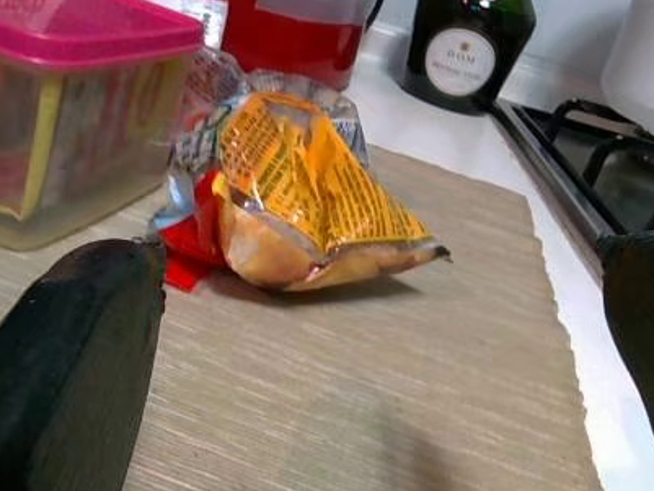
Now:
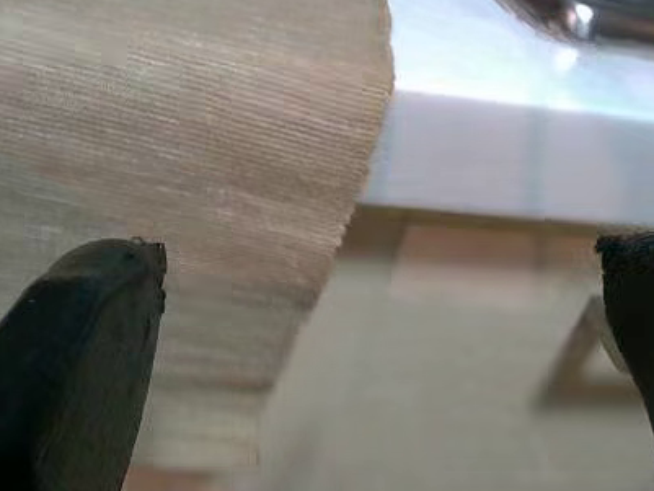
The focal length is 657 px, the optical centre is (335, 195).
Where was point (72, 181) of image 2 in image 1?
out of view
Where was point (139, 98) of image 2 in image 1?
out of view
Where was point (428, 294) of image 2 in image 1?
out of view
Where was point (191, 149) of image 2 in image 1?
out of view
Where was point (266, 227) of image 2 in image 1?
out of view
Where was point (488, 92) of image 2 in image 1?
out of view
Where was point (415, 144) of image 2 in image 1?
out of view
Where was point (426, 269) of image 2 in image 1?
out of view
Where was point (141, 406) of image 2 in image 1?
on the gripper
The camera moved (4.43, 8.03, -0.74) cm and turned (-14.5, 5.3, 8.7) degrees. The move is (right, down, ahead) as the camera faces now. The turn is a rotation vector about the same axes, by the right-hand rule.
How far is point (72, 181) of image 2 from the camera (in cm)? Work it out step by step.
In image 1: out of view, so can't triangulate
Depth ≈ 14.9 cm
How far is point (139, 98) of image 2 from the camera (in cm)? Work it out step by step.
In image 1: out of view, so can't triangulate
Depth ≈ 14.2 cm
